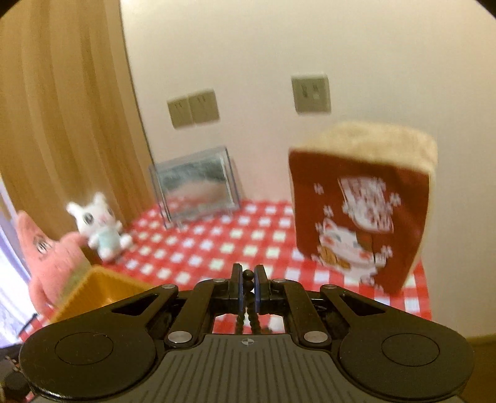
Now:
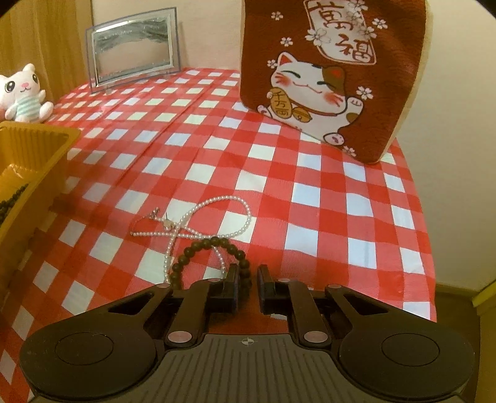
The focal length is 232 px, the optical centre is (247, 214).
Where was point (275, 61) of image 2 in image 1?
[321, 224]
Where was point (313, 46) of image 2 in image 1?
[348, 216]
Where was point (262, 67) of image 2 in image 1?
[311, 227]
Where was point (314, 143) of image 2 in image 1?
[354, 284]
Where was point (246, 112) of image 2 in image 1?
[303, 260]
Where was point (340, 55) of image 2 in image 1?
[368, 224]
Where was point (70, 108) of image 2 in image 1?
[148, 241]
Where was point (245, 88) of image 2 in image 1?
[300, 241]
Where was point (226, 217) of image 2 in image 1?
hidden
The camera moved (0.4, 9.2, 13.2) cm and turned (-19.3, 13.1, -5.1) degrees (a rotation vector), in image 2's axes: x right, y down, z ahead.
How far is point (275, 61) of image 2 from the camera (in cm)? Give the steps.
Match in image 1: (321, 224)
Lens distortion: too large to triangulate
Estimated depth ≈ 24.8 cm
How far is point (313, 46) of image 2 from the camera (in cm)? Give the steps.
Match in image 1: (348, 216)
Lens distortion: too large to triangulate
Estimated depth ≈ 20.6 cm
